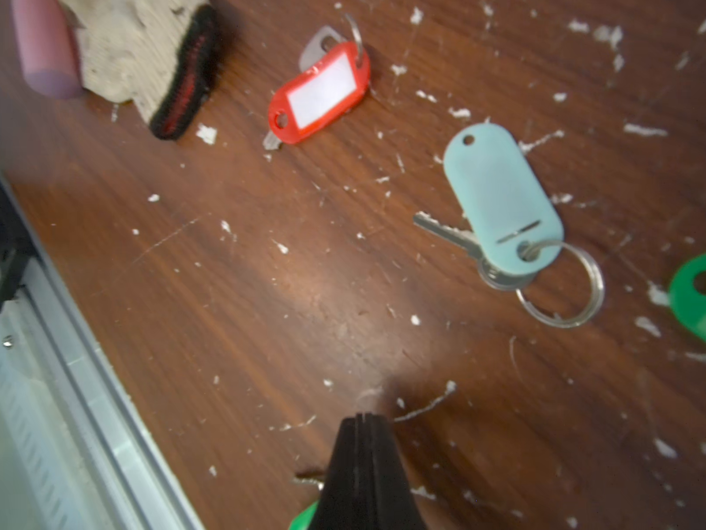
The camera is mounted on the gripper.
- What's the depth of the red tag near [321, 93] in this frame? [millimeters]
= 123
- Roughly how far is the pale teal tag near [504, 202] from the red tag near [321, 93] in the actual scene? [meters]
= 0.082
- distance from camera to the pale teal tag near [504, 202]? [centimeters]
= 9.8
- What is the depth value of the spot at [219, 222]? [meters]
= 0.151
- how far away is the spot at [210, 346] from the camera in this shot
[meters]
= 0.150
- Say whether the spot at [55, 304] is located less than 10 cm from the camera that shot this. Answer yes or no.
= no
